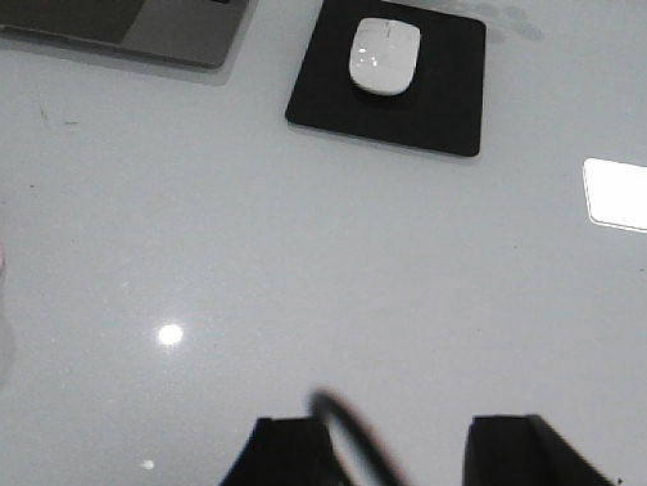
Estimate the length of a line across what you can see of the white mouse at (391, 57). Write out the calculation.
Physical span ≈ 5.8 cm
Opposite edges: (350, 51), (416, 62)
Apparent span = √((416 - 350)² + (62 - 51)²) = 67 px
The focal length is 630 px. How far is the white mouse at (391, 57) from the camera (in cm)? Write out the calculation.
Distance = focal length × physical span / apparent span = 630 × 5.8 / 67 = 54.5 cm
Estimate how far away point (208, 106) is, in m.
0.519
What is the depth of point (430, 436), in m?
0.376
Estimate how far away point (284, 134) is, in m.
0.512
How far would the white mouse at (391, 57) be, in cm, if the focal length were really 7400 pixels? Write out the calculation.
Distance = focal length × physical span / apparent span = 7400 × 5.8 / 67 = 640.6 cm
